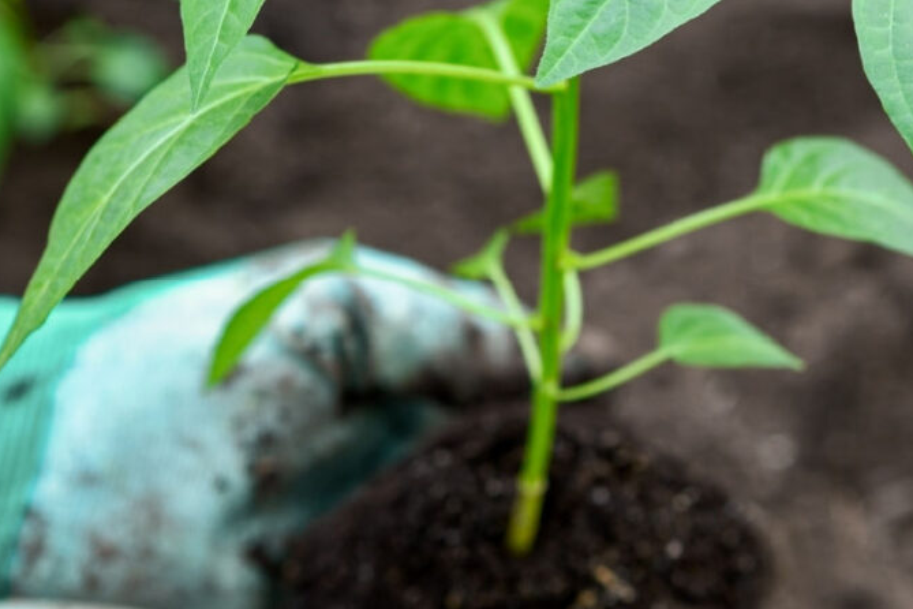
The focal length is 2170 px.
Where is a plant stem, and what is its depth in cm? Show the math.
Pixel: (549, 322)
Opposite edges: (523, 553), (573, 79)
Apparent size = √((573 − 523)² + (553 − 79)²) = 477 px
Actual size ≈ 9.1 cm
Depth = focal length × actual size / apparent size = 2170 × 9.1 / 477 = 41.4 cm
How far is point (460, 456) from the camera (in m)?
0.479
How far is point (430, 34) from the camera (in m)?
0.413
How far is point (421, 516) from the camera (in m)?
0.467
